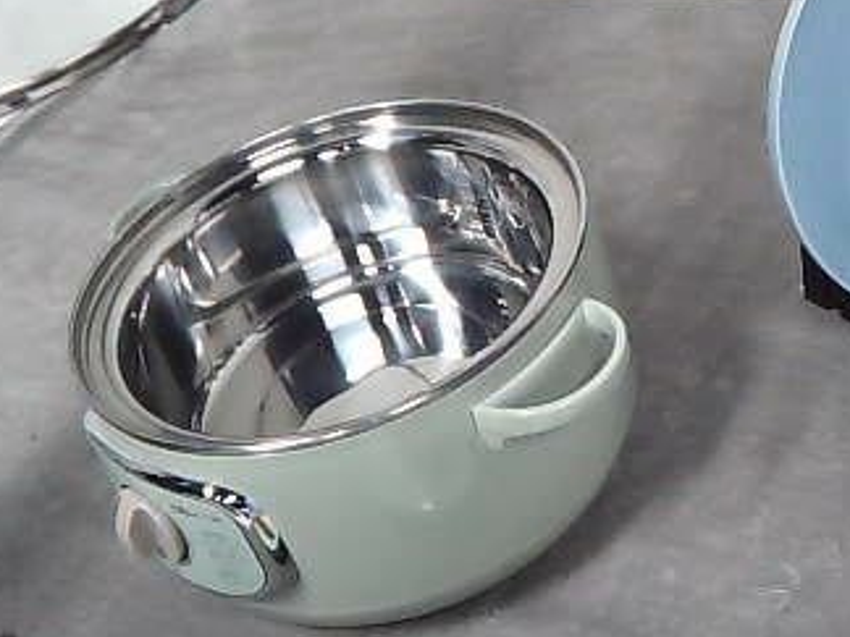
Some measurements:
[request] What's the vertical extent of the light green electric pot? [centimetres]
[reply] 13.5 centimeters
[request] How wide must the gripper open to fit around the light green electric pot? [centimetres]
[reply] 22.7 centimeters
